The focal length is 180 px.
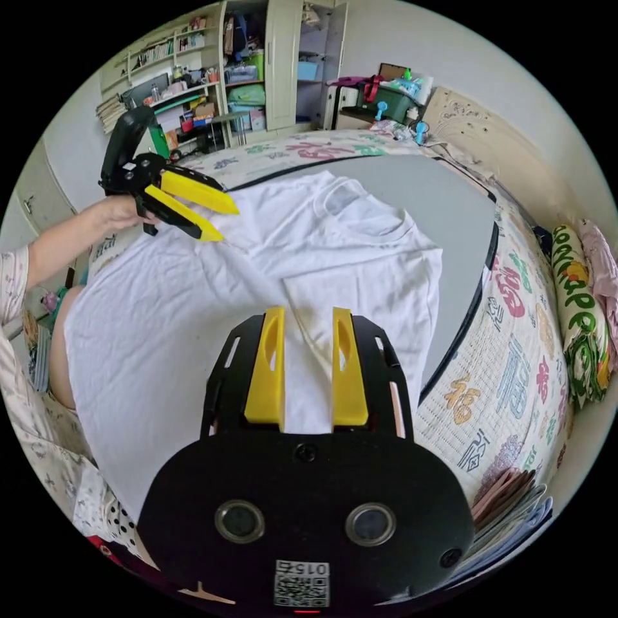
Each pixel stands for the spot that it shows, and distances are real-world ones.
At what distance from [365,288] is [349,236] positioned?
0.331 feet

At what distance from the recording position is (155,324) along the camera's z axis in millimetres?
210

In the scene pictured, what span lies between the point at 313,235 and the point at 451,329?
26.6 centimetres

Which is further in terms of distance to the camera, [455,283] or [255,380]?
[455,283]

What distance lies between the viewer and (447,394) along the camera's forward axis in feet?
0.66

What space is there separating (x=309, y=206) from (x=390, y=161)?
1.678 feet

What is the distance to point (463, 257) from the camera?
292 mm

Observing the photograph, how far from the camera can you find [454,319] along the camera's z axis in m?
0.23

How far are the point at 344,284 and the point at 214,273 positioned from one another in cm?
19.1

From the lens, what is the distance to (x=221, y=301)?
228 mm

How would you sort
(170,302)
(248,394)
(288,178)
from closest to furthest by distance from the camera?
(248,394)
(170,302)
(288,178)

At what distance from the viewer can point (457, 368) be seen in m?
0.21

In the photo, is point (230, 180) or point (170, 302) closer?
point (170, 302)

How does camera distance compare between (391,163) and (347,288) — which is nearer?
(347,288)

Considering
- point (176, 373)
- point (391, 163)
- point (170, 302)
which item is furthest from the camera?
point (391, 163)

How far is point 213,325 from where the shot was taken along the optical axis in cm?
21.4

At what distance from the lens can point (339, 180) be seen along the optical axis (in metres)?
0.34

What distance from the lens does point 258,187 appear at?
34.2 cm

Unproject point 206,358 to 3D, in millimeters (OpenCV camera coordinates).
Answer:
(-123, 55, 198)

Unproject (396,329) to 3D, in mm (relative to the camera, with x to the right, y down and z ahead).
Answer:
(119, 21, 221)

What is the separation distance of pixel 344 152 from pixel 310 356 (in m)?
0.74

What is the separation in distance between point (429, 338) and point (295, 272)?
0.697 ft

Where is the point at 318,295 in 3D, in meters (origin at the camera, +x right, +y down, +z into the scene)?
(0.015, -0.023, 0.236)
